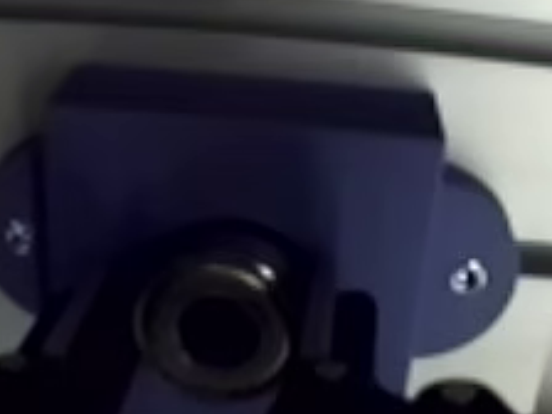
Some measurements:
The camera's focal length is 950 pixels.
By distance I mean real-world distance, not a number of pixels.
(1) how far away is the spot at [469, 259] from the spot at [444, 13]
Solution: 5.2 centimetres
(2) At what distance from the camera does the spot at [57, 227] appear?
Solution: 18.3 centimetres
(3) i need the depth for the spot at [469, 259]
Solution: 19.7 centimetres
